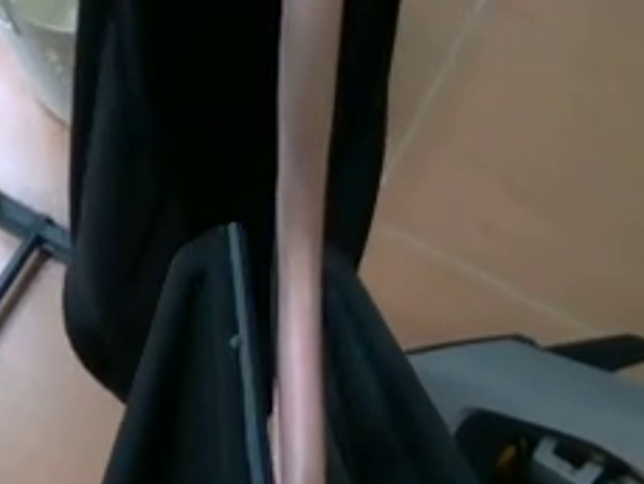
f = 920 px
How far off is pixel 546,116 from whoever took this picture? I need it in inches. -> Its depth is about 53.8 in.
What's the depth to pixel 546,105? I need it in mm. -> Approximately 1374 mm.
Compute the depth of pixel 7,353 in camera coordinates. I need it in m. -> About 1.156 m from the camera.
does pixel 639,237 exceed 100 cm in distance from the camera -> Yes
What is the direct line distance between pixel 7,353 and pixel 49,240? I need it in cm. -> It's about 16.0 cm.
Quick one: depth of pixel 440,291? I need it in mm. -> Roughly 1251 mm.
